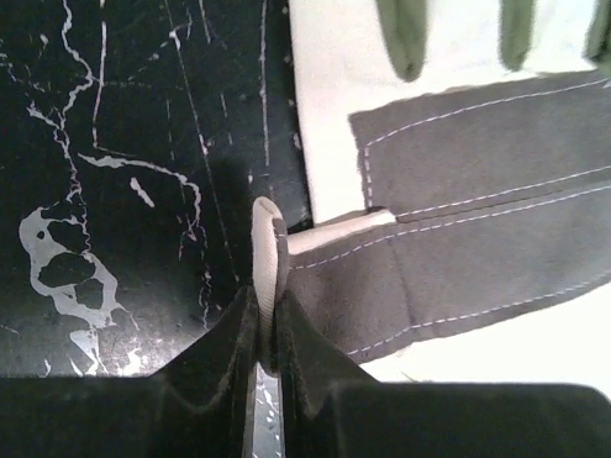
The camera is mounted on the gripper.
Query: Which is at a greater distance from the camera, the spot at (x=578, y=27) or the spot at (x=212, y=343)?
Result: The spot at (x=578, y=27)
